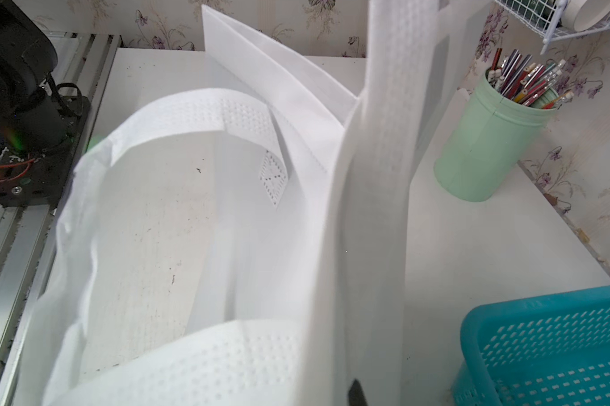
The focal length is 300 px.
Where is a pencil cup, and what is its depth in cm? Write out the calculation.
Position in the image: (500, 126)
Edge pixels: (462, 198), (514, 102)
Span in the image = sqrt((514 - 462)^2 + (198 - 102)^2) = 109 px
Actual span: about 14.8 cm
Depth = focal length * actual span / span in the image = 300 * 14.8 / 109 = 40.7 cm
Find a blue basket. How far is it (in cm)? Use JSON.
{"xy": [607, 383], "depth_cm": 34.0}
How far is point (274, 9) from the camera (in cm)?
63.8
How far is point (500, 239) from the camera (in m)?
0.444
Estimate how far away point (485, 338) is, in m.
0.262
